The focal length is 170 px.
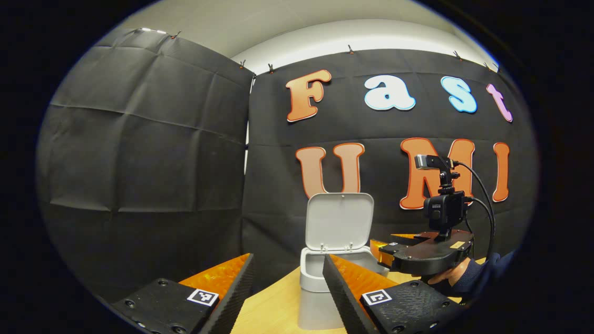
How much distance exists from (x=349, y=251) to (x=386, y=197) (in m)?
0.34

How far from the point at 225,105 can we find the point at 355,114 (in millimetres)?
749

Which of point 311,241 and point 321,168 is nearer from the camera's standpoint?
point 311,241

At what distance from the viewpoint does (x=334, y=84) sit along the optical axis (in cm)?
87.8

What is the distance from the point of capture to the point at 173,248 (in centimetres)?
51.3

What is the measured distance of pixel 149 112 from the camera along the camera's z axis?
477 mm

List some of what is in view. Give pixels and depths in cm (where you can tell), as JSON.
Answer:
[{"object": "wooden desk", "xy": [270, 330]}, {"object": "bin", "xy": [318, 298], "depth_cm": 29.1}, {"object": "lid", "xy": [339, 220], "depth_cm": 52.3}, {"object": "dark sleeve", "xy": [486, 275]}]

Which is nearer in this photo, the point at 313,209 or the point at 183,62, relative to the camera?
the point at 313,209

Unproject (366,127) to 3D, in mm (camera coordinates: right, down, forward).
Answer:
(339, -218, 753)

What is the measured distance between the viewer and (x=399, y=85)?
0.68 metres

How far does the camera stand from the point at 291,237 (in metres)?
0.88

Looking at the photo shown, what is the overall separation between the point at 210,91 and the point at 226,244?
100.0 cm

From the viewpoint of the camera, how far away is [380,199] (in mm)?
696

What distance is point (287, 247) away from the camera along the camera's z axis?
891 mm

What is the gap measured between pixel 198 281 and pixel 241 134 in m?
1.04

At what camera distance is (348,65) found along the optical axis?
858 mm

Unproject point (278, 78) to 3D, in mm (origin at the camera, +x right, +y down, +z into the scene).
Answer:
(-129, -755, 1103)

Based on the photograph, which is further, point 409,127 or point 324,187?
point 324,187
